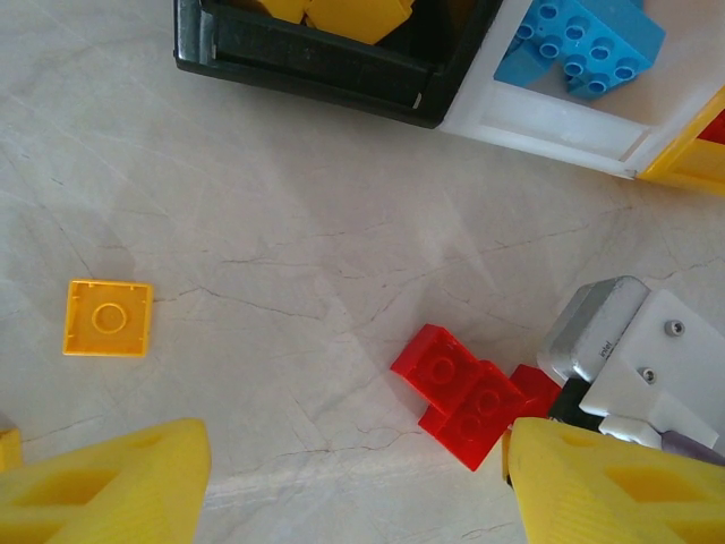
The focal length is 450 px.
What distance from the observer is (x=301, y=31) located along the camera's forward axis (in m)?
0.18

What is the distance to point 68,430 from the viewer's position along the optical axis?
19.4 centimetres

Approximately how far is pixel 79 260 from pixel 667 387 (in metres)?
0.23

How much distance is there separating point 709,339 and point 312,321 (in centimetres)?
15.9

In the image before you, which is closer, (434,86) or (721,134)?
(434,86)

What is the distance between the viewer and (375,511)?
0.762 ft

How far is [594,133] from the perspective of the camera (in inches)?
8.73

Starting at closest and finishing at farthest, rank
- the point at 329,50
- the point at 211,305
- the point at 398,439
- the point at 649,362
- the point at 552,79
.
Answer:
the point at 649,362
the point at 329,50
the point at 211,305
the point at 398,439
the point at 552,79

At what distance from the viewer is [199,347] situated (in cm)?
20.9

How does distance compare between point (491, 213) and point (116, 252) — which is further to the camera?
point (491, 213)

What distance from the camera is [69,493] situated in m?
0.07

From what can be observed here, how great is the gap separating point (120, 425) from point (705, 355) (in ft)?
0.76

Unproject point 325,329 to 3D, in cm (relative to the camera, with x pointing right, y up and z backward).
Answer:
(-1.5, -2.8, -22.6)

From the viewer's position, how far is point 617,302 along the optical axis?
14.6cm

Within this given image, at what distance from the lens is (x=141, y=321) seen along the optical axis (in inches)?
7.49

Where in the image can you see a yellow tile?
(108,319)

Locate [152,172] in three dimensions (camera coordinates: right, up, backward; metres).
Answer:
(-0.094, 0.046, -0.204)

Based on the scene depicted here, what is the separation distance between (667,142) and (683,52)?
42 mm
